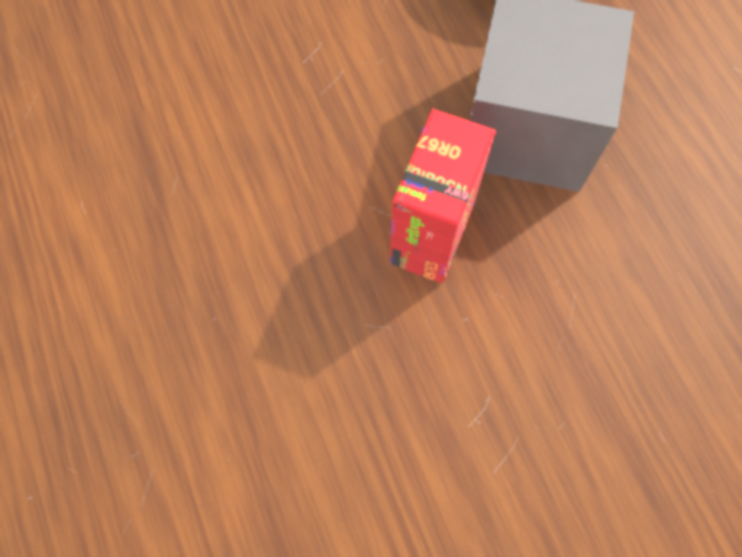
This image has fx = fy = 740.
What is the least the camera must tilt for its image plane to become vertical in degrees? 71°
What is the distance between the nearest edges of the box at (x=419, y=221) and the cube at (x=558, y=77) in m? 0.013 meters
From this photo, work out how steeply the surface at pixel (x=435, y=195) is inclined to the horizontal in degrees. 0°
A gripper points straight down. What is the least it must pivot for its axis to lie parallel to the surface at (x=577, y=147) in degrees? 0°
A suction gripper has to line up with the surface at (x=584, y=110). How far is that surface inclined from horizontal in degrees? 0°
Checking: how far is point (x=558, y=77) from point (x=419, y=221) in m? 0.073 meters
